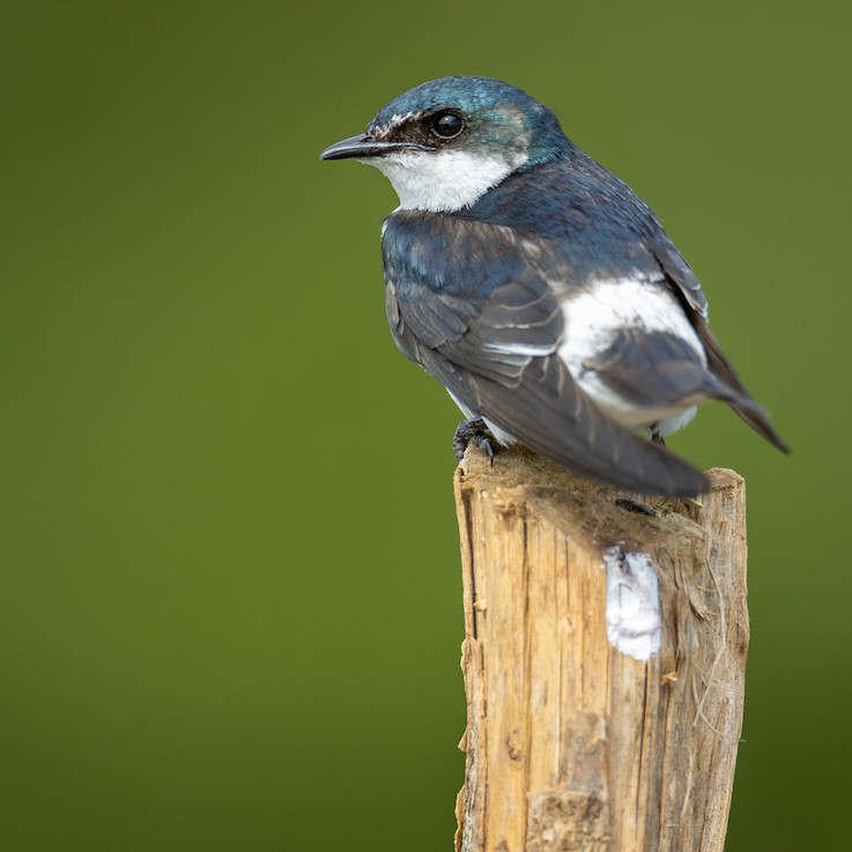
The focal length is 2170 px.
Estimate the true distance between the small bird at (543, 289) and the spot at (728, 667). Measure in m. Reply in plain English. Measured point to point, the small bird at (543, 289) and the spot at (728, 667) are 0.066 m apart.
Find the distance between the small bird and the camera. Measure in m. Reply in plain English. The small bird sits 0.330 m from the camera.
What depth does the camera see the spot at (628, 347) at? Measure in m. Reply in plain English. The distance between the camera and the spot at (628, 347) comes out to 0.317 m.
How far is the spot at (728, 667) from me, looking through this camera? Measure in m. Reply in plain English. The spot at (728, 667) lies at roughly 0.303 m from the camera.
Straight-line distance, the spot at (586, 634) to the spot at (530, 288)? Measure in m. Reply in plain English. A string stretched from the spot at (586, 634) to the spot at (530, 288) would measure 0.064 m.
